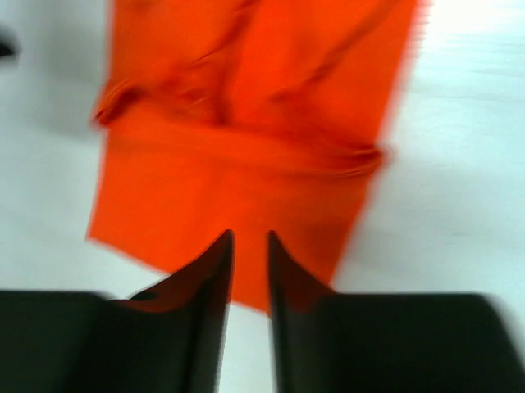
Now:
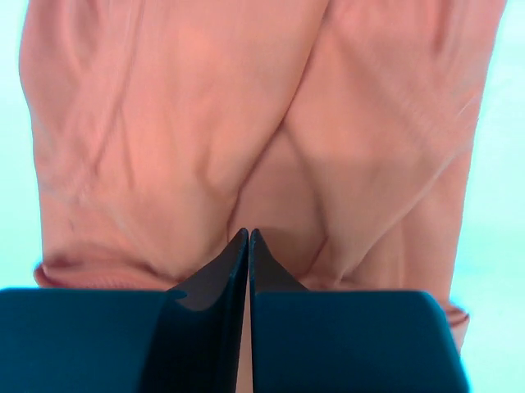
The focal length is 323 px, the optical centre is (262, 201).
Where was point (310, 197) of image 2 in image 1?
out of view
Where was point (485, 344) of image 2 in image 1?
[444, 144]
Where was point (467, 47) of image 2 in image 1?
out of view
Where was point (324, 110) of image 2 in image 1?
out of view
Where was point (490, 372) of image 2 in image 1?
[442, 170]
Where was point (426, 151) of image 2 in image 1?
out of view
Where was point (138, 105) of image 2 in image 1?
out of view
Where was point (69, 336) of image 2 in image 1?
on the gripper
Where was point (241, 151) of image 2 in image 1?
out of view
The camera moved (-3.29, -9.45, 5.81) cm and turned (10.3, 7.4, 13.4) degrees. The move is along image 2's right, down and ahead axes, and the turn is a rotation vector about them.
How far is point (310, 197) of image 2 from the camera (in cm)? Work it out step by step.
In image 1: out of view, so can't triangulate
Estimated depth ≈ 15.5 cm
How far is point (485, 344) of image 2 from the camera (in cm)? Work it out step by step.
In image 1: (444, 144)
Lens distortion: small
Corrected for the turn = (444, 144) rotated by (-10.3, -7.4, -13.4) degrees = (379, 171)
Shift in y = 171 - 344 = -173 px
Pixels from centre = 171 - 201 = -30 px
Depth = (focal length × move down - pixels from centre × move ahead) / shift = (323 × (-9.45) - (-30) × 5.81) / (-173) = (-3052.35 - (-174.3)) / (-173) = -2878.05 / (-173) = 16.6 cm
